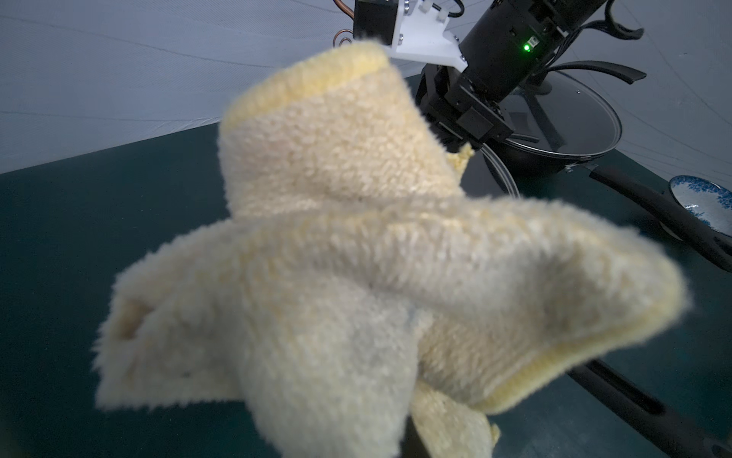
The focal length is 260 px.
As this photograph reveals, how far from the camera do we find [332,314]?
0.054 meters

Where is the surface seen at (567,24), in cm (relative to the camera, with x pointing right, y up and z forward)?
(12.7, 11.4, 15.8)

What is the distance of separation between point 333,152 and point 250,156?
2.0cm

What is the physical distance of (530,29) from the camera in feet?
0.536

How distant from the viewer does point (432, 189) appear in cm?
6.3

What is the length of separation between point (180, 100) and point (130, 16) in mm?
114

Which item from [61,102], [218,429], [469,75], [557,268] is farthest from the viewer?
[61,102]

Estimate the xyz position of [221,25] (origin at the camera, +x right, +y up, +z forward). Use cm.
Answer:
(-22.4, 29.3, 40.5)

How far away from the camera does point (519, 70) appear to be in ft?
0.587

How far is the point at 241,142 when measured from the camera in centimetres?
6.2

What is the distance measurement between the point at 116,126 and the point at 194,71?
15.3 centimetres

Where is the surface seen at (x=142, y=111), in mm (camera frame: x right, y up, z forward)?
(-366, 173, 425)

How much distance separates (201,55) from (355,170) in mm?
503

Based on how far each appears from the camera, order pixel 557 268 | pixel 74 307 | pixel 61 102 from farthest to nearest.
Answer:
1. pixel 61 102
2. pixel 74 307
3. pixel 557 268

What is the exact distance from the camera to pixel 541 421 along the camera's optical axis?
25.9 cm

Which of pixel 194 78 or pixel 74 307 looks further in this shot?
pixel 194 78

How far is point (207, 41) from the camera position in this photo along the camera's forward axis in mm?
408

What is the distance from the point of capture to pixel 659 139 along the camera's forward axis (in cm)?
50.4

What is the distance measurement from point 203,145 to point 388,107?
1.596 feet

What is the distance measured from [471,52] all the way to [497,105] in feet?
0.135

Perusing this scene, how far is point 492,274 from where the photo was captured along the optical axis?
5.1 cm

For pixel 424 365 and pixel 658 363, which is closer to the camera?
pixel 424 365

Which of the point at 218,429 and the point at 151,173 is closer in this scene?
the point at 218,429
